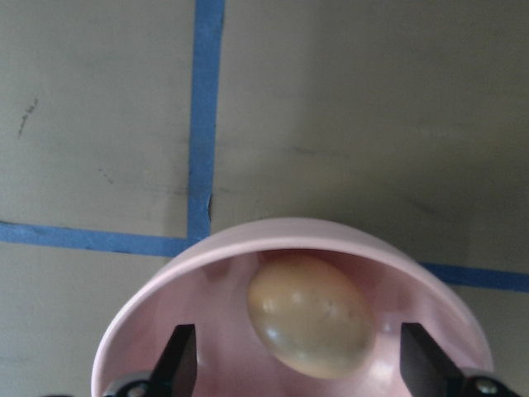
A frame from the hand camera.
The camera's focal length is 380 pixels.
- Check the distance from my fingertips to the pink bowl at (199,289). Answer in cm.
- It's 4.5 cm.
- Do you know how far the fingertips are from the egg? Answer in cm.
- Around 1.9 cm, I'd say.
